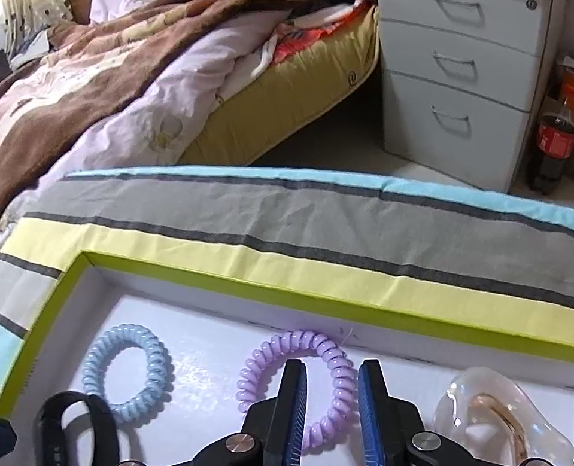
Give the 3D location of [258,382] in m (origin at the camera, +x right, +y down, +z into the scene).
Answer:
(-0.014, 0.065, 0.152)

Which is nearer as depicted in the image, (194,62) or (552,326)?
(552,326)

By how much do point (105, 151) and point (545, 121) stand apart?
3.064 ft

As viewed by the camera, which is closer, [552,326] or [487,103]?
[552,326]

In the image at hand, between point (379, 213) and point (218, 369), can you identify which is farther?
point (379, 213)

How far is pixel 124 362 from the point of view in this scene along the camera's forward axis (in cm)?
17.5

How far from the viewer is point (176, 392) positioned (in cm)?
15.9

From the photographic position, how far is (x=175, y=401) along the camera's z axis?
0.16 metres

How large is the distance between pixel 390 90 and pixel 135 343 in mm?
893

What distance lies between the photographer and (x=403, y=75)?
823mm

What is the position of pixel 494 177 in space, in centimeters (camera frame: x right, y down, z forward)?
(52.3, -15.7, 83.3)

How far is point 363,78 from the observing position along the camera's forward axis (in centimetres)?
84.4

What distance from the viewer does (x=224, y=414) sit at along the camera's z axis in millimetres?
148

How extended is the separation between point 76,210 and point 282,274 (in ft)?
0.69

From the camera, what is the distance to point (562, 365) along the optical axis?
4.42 inches

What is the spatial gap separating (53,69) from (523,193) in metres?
1.58

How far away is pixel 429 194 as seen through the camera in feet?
0.70

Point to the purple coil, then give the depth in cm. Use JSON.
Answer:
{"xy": [343, 384], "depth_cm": 14.1}
